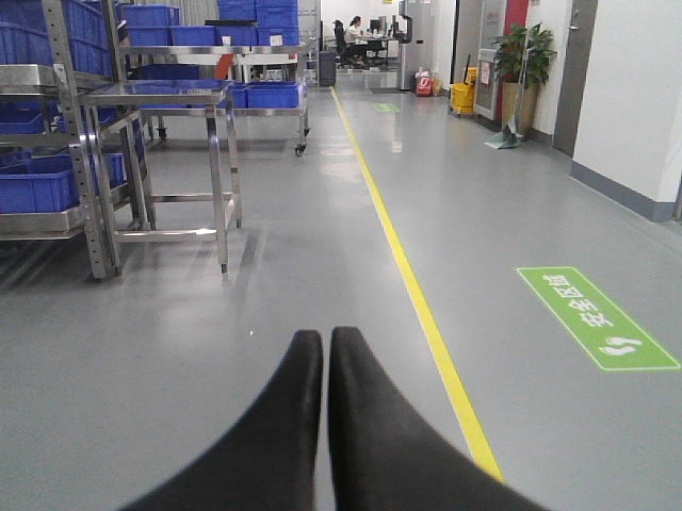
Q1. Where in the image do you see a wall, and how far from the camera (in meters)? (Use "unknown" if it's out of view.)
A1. (639, 96), 2.96 metres

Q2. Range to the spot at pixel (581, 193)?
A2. ~3.39 metres

